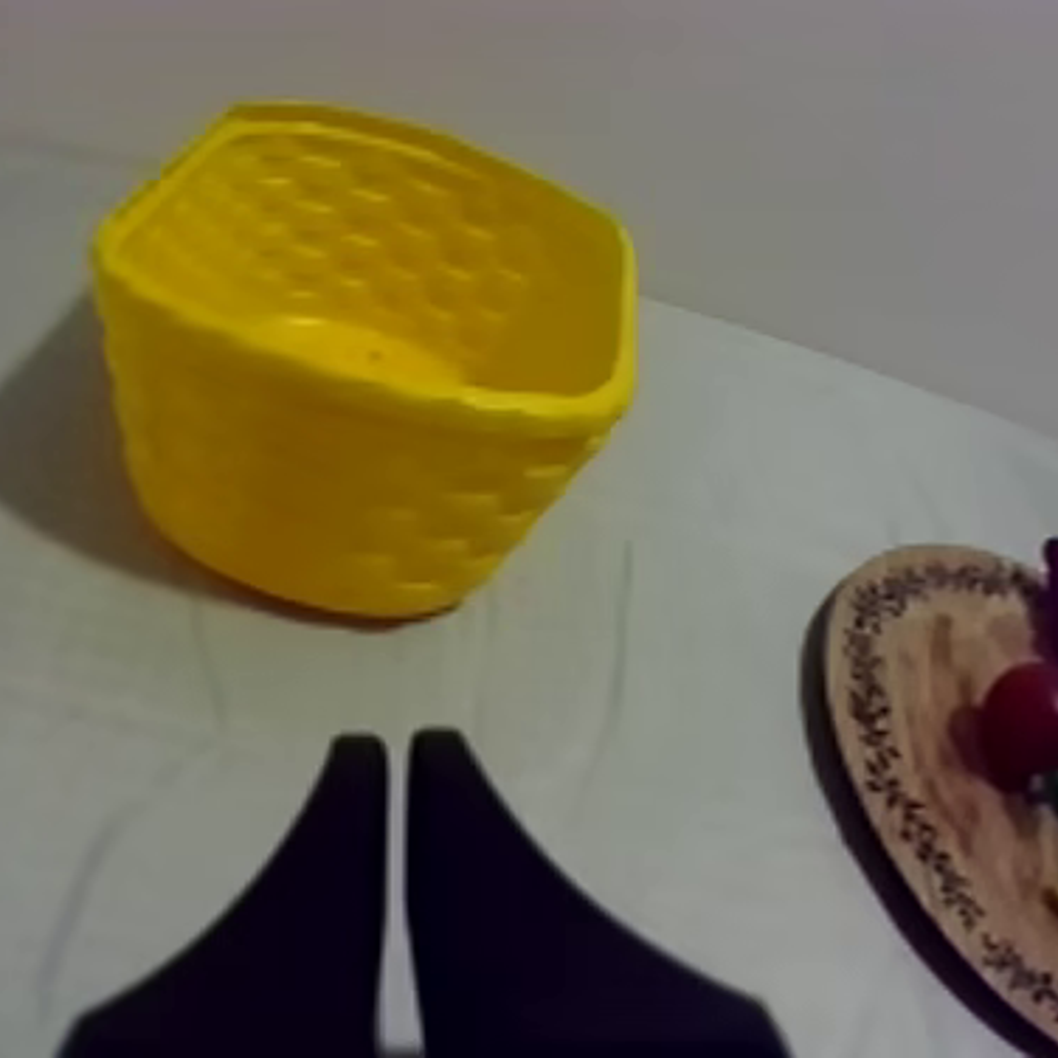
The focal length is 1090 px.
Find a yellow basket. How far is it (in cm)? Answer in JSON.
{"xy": [370, 288], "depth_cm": 54.6}
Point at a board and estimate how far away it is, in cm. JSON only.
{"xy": [927, 614], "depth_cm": 49.5}
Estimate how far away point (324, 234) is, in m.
0.527
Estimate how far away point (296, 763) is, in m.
0.352
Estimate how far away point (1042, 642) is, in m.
0.511
